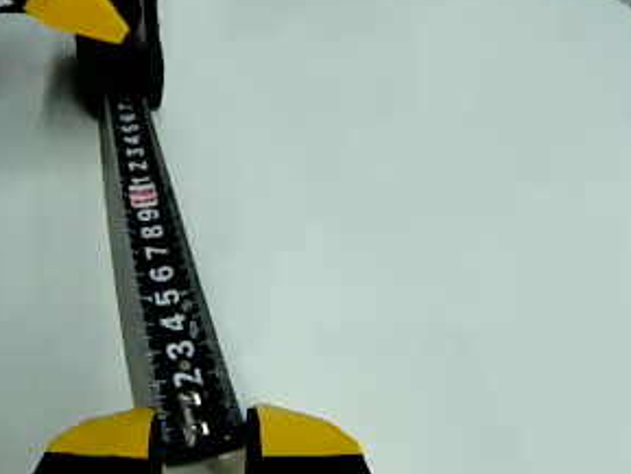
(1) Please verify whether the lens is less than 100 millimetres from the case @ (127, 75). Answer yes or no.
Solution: No.
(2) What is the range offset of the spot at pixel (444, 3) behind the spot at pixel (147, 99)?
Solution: That's about 206 millimetres.
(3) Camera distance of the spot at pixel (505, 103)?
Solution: I'd say 300 millimetres.
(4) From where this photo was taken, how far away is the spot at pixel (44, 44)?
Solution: Around 289 millimetres.
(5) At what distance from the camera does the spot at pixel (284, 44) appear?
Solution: It's 316 millimetres away.
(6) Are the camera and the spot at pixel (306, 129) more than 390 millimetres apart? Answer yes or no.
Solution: No.
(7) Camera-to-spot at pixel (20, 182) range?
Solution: Somewhere near 193 millimetres.
